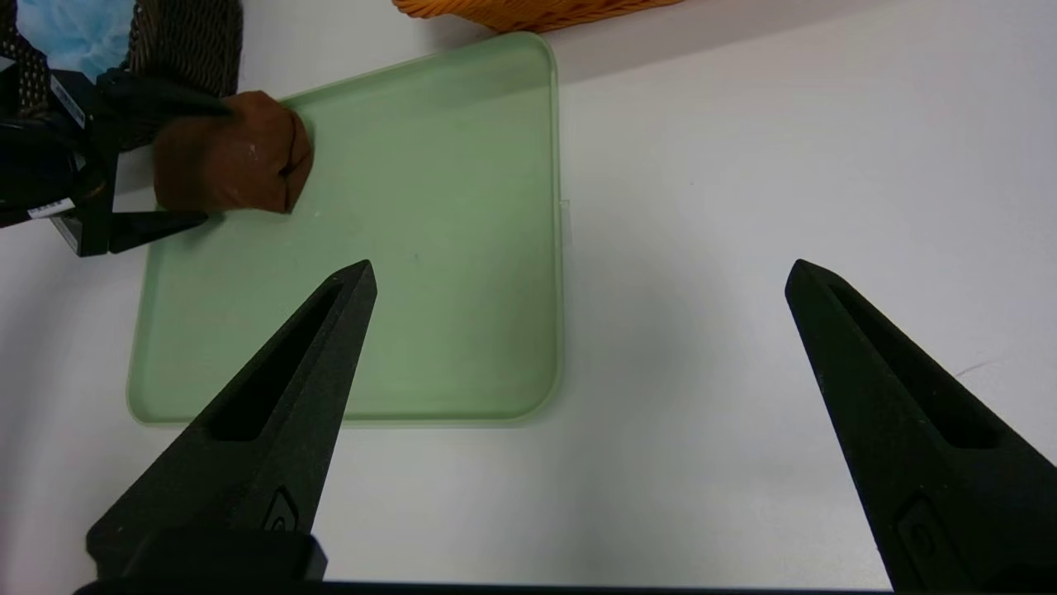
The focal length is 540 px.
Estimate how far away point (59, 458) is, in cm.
47.0
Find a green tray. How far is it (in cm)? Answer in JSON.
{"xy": [431, 195], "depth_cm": 38.3}
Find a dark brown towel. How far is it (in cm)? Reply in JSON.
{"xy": [233, 162], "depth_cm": 39.4}
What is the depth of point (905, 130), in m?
0.283
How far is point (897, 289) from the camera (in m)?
0.268
